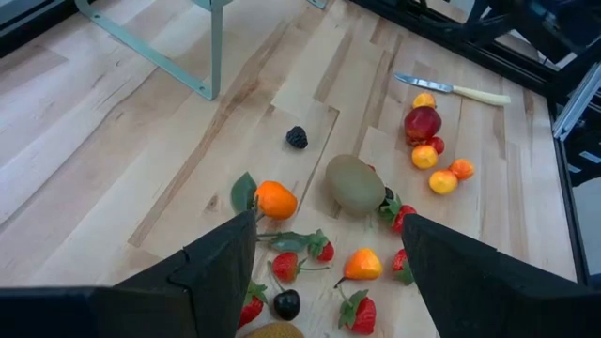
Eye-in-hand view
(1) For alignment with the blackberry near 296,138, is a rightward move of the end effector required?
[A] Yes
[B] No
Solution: B
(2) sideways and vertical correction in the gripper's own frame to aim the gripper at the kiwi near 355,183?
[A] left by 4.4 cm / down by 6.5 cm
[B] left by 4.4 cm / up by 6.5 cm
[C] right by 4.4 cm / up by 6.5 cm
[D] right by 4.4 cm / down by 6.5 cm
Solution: D
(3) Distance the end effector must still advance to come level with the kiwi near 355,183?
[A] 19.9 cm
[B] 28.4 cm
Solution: A
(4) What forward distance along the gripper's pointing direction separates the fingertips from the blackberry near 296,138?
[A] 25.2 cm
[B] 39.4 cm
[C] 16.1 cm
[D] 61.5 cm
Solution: A
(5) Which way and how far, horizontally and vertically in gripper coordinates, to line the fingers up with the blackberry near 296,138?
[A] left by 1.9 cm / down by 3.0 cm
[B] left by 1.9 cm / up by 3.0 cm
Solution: A
